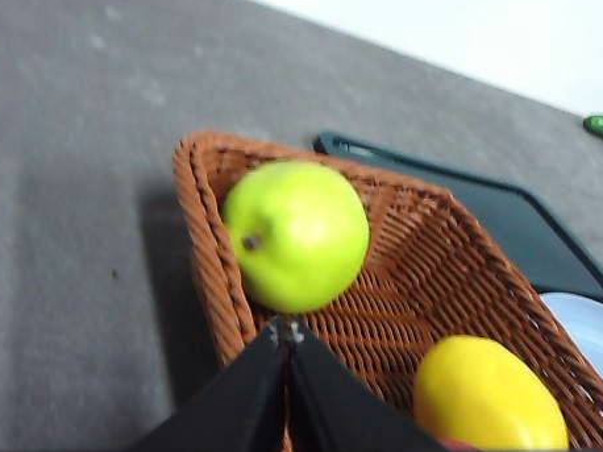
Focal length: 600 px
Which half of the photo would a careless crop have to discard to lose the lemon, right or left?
Right.
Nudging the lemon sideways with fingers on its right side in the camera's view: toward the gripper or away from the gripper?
Toward the gripper.
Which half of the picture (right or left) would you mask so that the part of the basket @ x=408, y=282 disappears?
Right.
